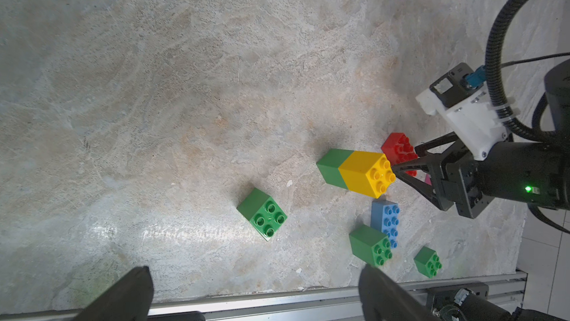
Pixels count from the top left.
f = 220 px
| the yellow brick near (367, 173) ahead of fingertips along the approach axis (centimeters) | 12.1 |
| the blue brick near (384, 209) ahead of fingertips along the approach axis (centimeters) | 18.2 |
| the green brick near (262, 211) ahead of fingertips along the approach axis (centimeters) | 10.6 |
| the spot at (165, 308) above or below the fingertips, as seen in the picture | below |
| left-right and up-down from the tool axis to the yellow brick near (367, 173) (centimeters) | 10.8 to the right / 3.1 down |
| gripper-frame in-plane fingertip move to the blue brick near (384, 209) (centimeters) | 18.1 to the right / 12.7 down |
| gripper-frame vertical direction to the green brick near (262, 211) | down |
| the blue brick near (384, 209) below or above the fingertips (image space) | above |
